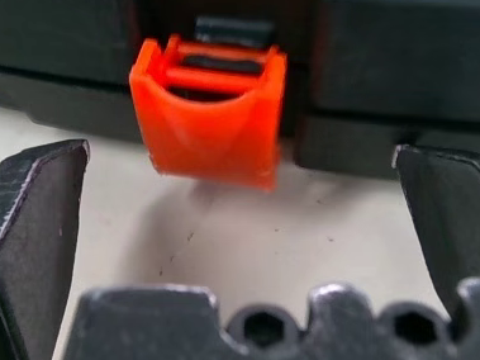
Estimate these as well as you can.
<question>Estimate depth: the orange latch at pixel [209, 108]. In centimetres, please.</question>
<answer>8.6 cm.</answer>
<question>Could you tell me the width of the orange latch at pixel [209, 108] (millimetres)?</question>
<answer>26 mm.</answer>
